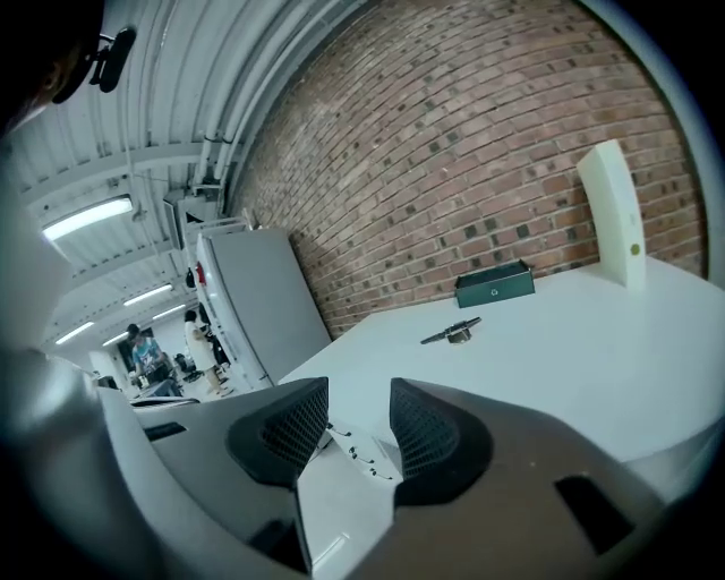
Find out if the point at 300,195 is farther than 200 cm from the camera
Nope
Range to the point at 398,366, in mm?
393 mm
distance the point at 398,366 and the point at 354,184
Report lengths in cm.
82.1 cm
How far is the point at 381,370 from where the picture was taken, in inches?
15.8 in
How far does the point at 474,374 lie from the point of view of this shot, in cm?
25.8 cm
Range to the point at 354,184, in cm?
76.7 cm
